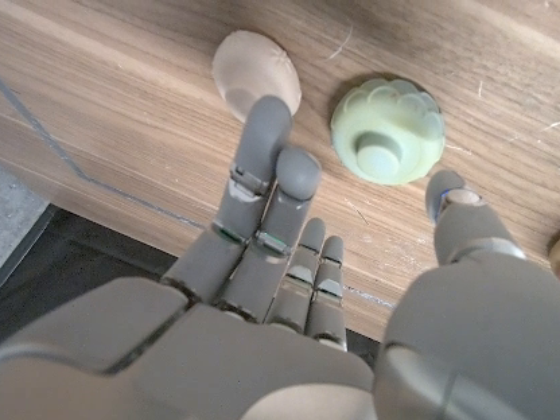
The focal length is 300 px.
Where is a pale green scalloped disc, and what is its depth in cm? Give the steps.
Pixel: (387, 131)
Endpoints: (330, 131), (444, 131)
Size in the image = 444 − 330 = 114 px
Real size ≈ 6.1 cm
Depth = focal length × real size ÷ size in the image = 300 × 6.1 ÷ 114 = 16.1 cm
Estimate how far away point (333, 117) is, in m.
0.172
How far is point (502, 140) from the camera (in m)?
0.161
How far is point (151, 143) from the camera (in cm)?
29.0
